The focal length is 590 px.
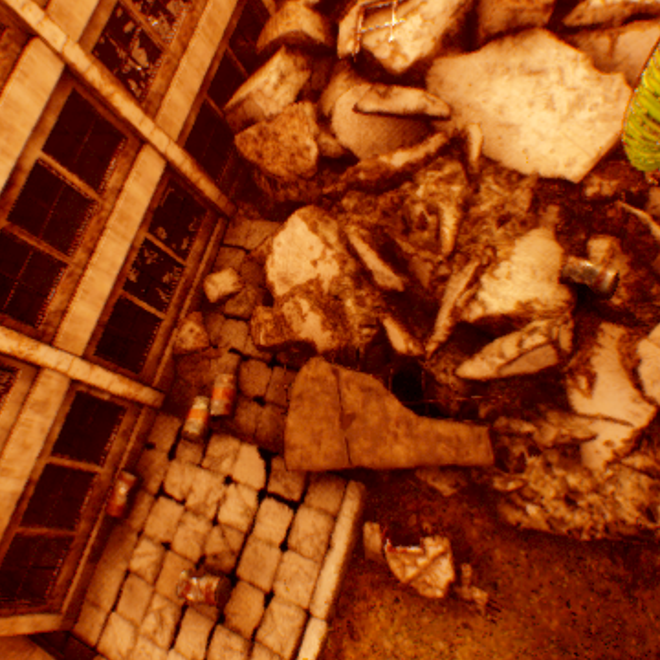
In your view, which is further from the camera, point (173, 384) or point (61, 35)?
point (173, 384)

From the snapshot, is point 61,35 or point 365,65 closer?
point 61,35

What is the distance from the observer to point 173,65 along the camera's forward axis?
39.5 ft

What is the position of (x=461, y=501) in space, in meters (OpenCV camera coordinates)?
(2.26, 3.02, 10.94)

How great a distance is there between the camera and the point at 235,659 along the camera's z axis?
10950mm

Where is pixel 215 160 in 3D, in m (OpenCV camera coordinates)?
(-3.11, -4.55, 15.18)

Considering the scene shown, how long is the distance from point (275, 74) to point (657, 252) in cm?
829

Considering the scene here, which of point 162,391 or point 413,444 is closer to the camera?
point 413,444

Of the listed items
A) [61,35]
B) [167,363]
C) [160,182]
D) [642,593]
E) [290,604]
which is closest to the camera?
[61,35]

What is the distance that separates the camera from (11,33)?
8.83 meters

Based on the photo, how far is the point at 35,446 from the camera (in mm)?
10749

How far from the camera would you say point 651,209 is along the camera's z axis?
37.9 ft

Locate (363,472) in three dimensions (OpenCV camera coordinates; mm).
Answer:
(582, 2693, 11551)

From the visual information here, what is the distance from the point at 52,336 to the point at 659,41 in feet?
33.4

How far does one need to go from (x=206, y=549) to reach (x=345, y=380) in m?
4.62

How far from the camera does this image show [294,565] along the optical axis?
11219 millimetres

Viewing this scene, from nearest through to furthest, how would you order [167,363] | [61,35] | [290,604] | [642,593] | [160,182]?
[61,35], [642,593], [290,604], [160,182], [167,363]

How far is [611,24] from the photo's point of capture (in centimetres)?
1218

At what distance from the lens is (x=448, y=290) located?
1102 cm

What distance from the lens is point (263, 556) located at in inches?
451

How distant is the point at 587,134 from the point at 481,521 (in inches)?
300

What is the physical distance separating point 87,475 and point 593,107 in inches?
524

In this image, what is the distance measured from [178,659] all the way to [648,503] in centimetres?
886
